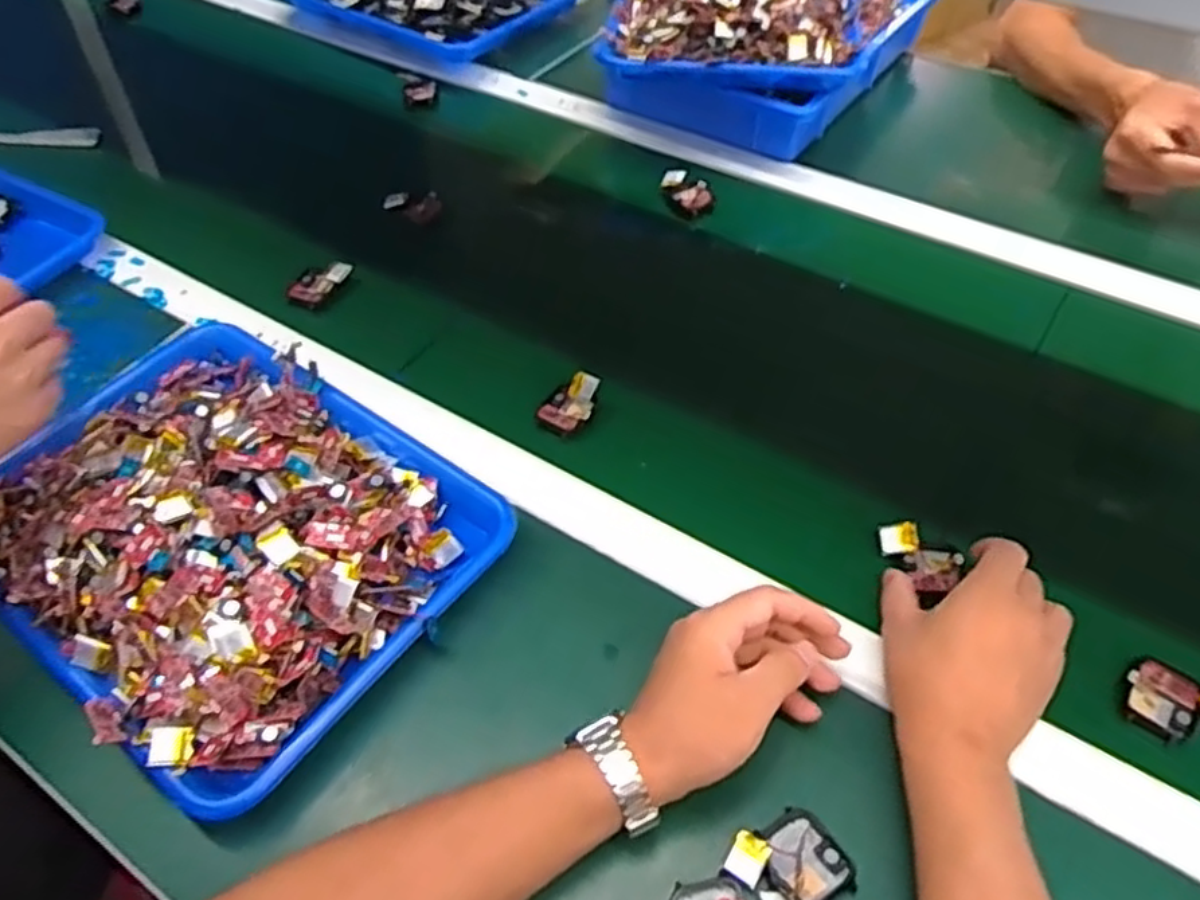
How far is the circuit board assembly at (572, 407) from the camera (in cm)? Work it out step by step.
Edges: (598, 377), (549, 430)
Physical size ≈ 5.4 cm
Apparent size = sqrt((598 - 549)^2 + (430 - 377)^2) = 72 px
Focal length ≈ 870 px
Distance from the camera = focal length * physical size / apparent size = 870 * 5.4 / 72 = 65.2 cm
